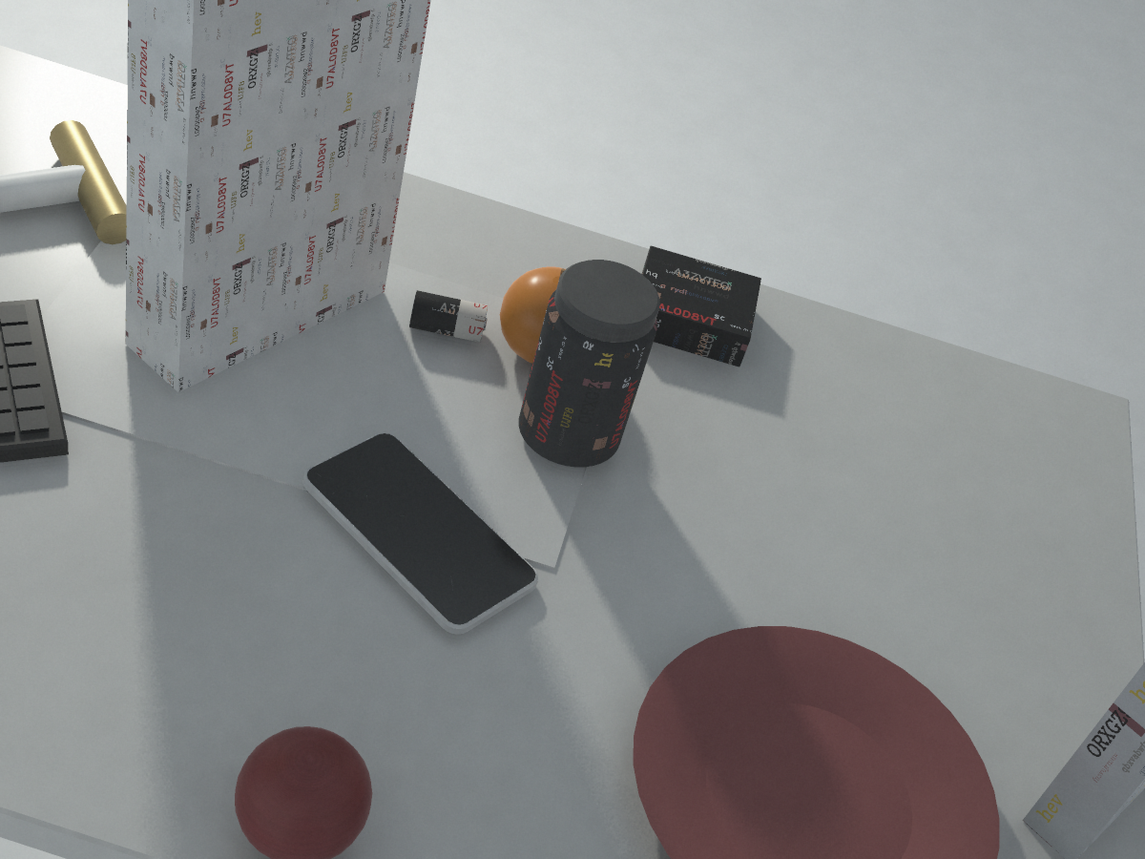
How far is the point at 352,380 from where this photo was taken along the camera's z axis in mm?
1017

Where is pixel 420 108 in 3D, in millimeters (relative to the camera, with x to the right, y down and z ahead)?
(-235, -495, 2383)

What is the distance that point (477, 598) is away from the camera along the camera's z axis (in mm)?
899

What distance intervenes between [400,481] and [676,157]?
1.573 meters

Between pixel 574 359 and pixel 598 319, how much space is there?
33 mm

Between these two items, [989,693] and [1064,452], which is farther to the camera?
[1064,452]

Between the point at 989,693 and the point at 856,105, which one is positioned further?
the point at 856,105

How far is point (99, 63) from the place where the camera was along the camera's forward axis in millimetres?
2292

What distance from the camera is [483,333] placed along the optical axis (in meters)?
1.077

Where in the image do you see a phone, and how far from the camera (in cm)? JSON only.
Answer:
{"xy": [421, 533], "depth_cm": 92.6}

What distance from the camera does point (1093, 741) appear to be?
0.819 metres

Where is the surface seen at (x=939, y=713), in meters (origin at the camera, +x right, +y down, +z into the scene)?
(0.214, 0.166, 0.901)

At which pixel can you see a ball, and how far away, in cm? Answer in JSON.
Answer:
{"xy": [302, 794], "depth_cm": 72.8}

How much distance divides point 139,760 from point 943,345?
26.68 inches

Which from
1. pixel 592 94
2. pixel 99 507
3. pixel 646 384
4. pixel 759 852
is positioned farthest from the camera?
pixel 592 94

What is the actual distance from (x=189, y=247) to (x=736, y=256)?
1467 mm

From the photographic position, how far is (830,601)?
96.9 cm

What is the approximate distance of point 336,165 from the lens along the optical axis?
95.6 cm

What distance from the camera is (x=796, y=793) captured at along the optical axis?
85.7 centimetres
